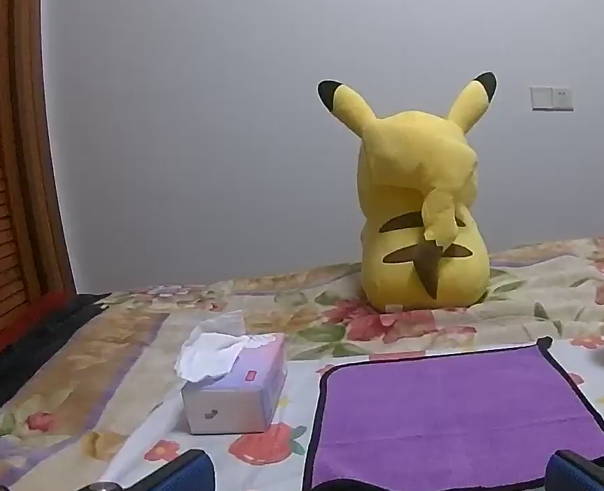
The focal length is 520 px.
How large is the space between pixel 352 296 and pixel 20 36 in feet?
2.968

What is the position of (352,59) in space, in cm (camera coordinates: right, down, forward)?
(16.0, -68.0, 178.2)

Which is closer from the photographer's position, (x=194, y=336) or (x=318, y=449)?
(x=318, y=449)

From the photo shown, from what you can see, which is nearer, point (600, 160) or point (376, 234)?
point (376, 234)

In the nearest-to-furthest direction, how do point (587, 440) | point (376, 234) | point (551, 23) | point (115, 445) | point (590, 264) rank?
point (587, 440) < point (115, 445) < point (376, 234) < point (590, 264) < point (551, 23)

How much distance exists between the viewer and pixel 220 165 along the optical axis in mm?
1897

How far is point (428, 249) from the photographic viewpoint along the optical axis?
821mm

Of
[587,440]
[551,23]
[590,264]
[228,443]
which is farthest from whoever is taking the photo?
[551,23]

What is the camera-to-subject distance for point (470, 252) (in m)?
0.868

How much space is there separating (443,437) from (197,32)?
5.789 feet

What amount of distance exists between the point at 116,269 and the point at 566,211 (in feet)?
5.890

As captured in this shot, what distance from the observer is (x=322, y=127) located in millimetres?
1836

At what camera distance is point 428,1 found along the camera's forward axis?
5.614 feet

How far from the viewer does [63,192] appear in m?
1.971

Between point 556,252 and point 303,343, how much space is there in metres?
0.654

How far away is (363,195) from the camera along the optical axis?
0.954 meters

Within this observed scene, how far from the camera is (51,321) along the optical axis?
897mm

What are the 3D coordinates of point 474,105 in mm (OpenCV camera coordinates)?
(327, -285, 952)

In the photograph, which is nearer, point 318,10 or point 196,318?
point 196,318

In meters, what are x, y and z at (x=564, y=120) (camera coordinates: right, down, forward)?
(0.963, -0.510, 1.738)

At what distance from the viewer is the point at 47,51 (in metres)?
1.861

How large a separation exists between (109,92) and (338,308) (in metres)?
1.444

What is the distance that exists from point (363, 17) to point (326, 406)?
1583 mm
